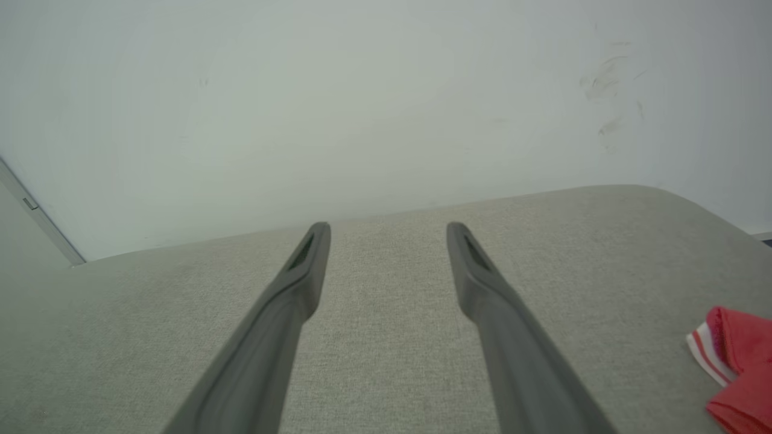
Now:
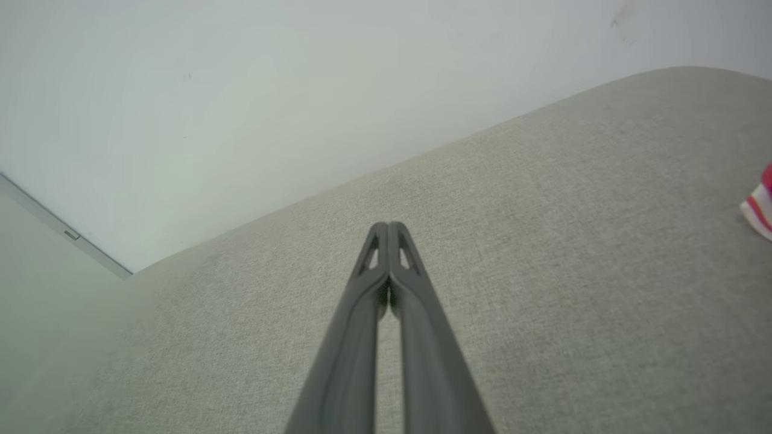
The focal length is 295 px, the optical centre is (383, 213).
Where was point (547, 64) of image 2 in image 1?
[538, 154]
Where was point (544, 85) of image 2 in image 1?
[532, 171]
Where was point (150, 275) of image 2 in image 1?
[109, 269]
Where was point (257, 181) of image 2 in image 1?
[245, 195]
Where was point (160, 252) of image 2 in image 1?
[120, 242]
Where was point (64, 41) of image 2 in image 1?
[89, 18]
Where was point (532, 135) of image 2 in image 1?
[518, 221]
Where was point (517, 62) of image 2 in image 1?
[512, 146]
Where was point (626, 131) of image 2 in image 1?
[599, 240]
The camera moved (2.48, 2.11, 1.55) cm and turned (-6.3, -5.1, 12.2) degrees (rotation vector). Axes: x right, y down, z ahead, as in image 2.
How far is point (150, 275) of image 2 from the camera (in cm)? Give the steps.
Same point in image 1: (109, 269)
Lens distortion: too large to triangulate
Depth by eye ≈ 53.6 cm
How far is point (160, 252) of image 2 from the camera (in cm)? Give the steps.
Same point in image 1: (120, 242)
Lens distortion: too large to triangulate
Depth by eye ≈ 85.5 cm
